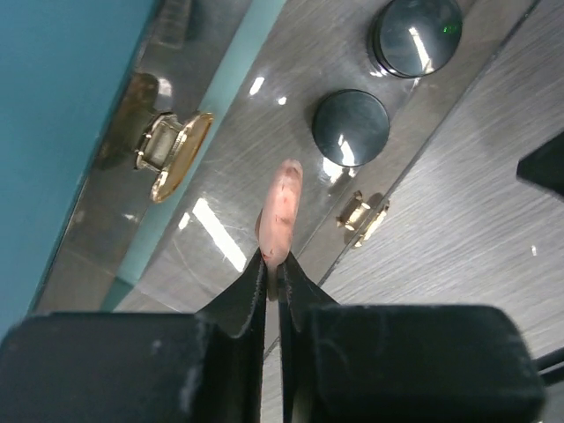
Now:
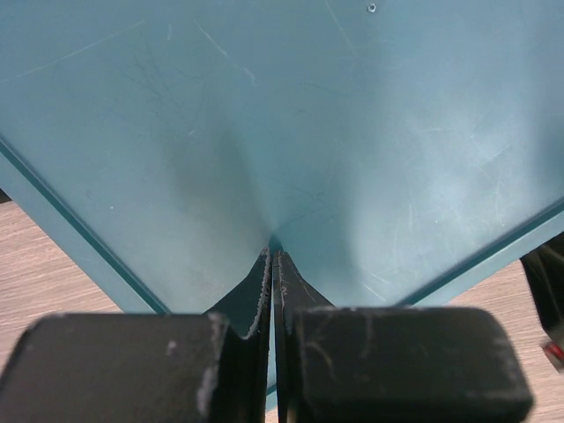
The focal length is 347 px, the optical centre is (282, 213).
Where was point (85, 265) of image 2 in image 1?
out of view
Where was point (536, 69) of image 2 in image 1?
out of view
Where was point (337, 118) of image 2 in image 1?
out of view
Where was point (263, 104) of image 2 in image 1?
out of view
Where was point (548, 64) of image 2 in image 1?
out of view
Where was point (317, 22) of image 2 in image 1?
out of view
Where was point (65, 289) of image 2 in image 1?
out of view
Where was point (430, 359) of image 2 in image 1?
on the gripper
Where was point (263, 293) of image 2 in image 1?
on the gripper
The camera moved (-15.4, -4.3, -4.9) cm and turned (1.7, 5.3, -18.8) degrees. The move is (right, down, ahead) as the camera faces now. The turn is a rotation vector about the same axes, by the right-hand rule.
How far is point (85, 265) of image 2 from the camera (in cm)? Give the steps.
Match in image 1: out of view, so can't triangulate
Estimated depth ~ 15.9 cm
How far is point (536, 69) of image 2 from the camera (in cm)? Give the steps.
Match in image 1: out of view, so can't triangulate
Estimated depth ~ 16.1 cm
